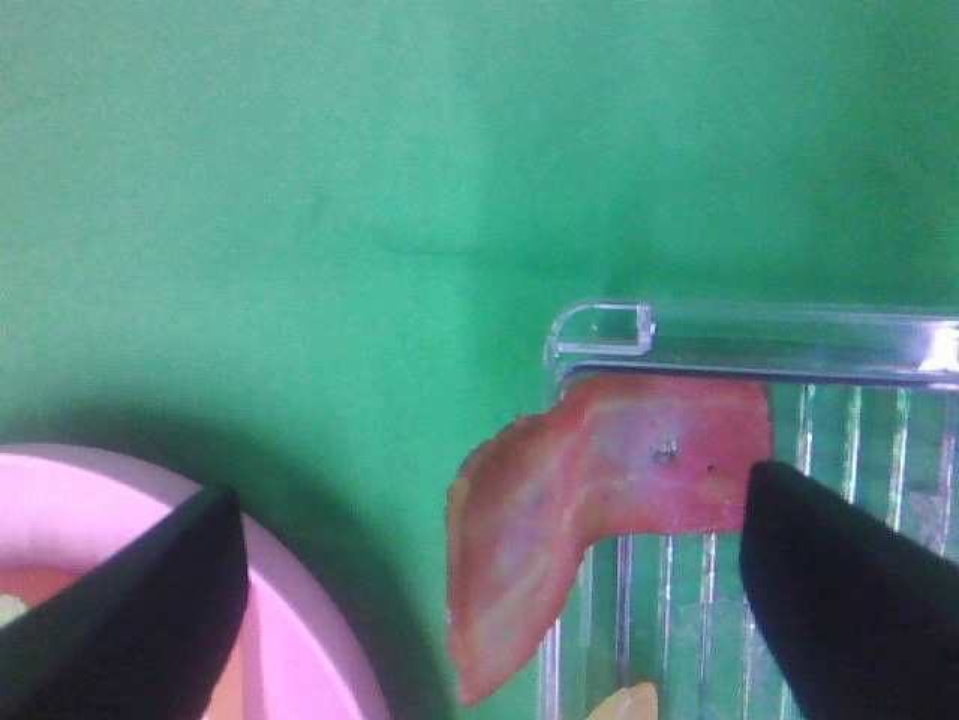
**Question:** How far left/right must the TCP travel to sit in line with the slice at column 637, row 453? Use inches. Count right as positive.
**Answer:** +1.7

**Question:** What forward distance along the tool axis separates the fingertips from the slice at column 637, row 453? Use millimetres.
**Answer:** 72

